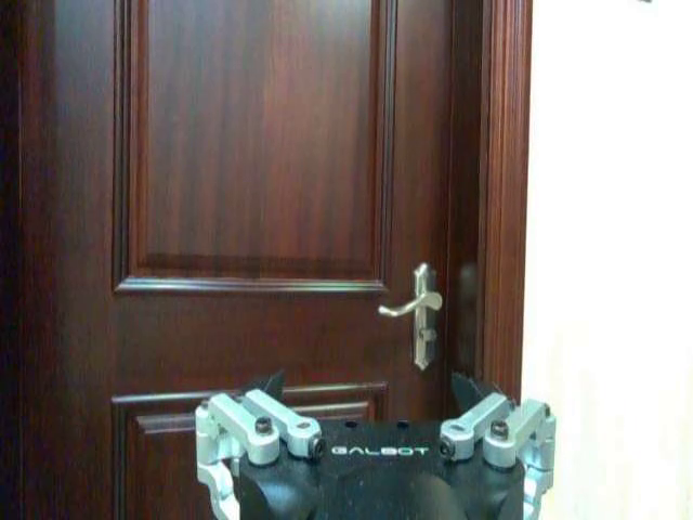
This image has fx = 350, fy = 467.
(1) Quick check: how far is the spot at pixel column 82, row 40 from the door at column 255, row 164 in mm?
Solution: ~274 mm
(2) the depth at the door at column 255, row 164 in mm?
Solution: ~585 mm
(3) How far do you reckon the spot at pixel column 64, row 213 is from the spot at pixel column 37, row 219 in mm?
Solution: ~34 mm
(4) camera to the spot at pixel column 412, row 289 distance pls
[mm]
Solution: ~648 mm
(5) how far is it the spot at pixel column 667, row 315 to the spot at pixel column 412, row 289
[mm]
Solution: ~483 mm
